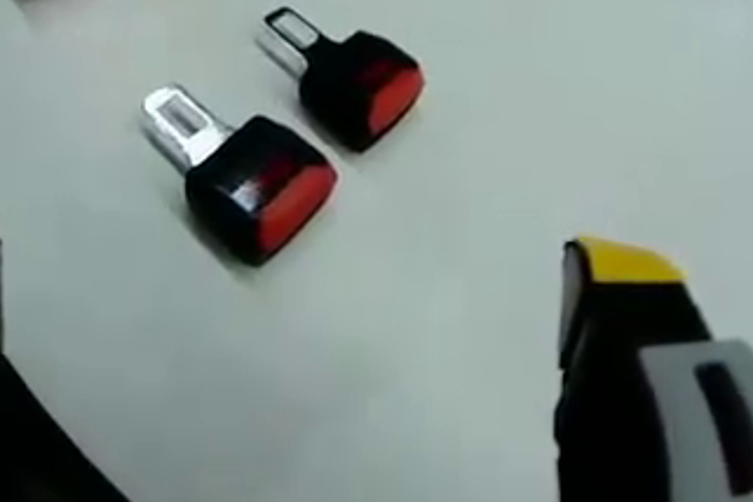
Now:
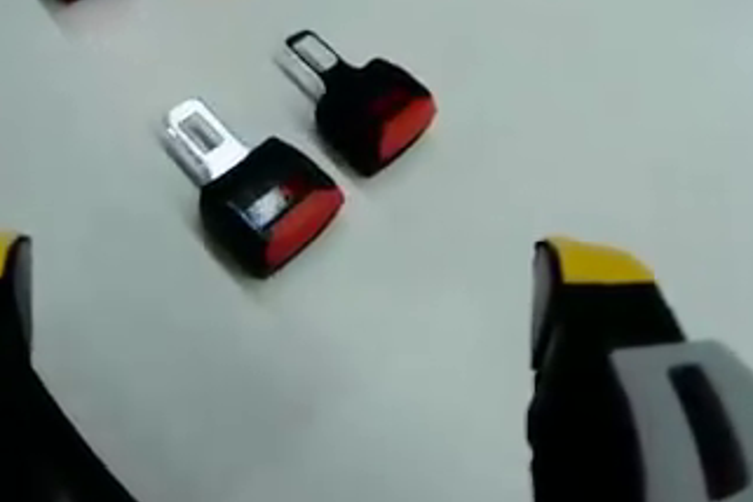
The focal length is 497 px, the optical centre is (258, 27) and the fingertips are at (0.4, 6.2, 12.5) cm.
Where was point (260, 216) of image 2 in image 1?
[251, 199]
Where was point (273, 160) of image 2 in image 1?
[259, 140]
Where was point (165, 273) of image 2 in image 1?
[152, 263]
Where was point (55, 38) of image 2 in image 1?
[24, 30]
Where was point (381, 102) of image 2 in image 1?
[367, 75]
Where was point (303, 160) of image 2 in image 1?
[292, 137]
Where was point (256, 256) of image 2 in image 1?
[249, 242]
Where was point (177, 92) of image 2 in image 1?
[153, 78]
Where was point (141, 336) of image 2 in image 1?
[132, 332]
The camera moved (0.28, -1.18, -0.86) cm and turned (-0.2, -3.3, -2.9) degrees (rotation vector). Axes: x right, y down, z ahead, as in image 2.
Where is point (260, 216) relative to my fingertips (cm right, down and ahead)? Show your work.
Match in image 1: (251, 199)
Lens distortion: too large to triangulate
Estimated depth ≈ 18.9 cm
Right of the camera ≈ 0.1 cm
Down from the camera ≈ 7.6 cm
Offset = (right, down, depth) - fingertips = (0.1, 7.6, 18.9) - (0.4, 6.2, 12.5) = (-0.3, 1.4, 6.4) cm
Is that point where the fingertips would close? no
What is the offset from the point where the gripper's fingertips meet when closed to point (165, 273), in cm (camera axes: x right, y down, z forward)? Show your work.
Match in image 1: (152, 263)
Lens distortion: too large to triangulate
Estimated depth ≈ 18.9 cm
Right of the camera ≈ -3.9 cm
Down from the camera ≈ 10.4 cm
Offset = (right, down, depth) - fingertips = (-3.9, 10.4, 18.9) - (0.4, 6.2, 12.5) = (-4.3, 4.2, 6.4) cm
Is that point where the fingertips would close? no
